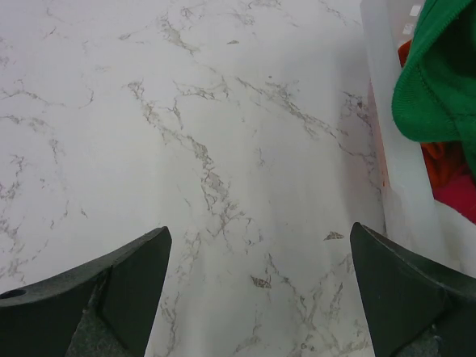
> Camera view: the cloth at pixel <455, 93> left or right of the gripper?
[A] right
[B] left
A
